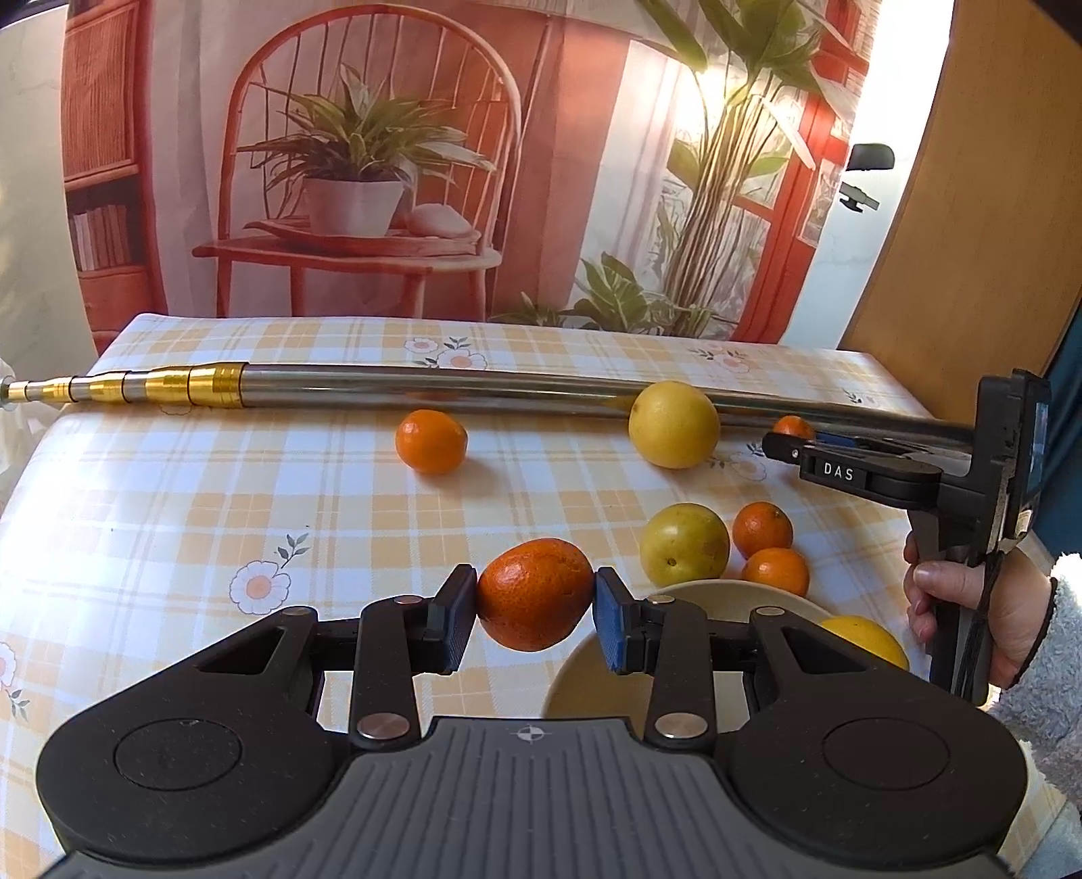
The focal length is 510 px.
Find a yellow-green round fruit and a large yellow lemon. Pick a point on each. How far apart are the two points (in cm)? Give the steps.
Yellow-green round fruit: pixel (685, 541), depth ~ 22.8 cm
Large yellow lemon: pixel (858, 630), depth ~ 18.2 cm
Difference in the image plane ~ 8.2 cm
Depth difference = 22.8 - 18.2 = 4.6 cm
Total distance = sqrt(difference in the image plane**2 + depth difference**2) = sqrt(8.2**2 + 4.6**2) = 9.4 cm
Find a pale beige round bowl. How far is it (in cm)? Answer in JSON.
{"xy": [583, 687], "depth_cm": 18.3}
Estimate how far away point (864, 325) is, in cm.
61.0
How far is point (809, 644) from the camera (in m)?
0.082
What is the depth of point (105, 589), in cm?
18.1
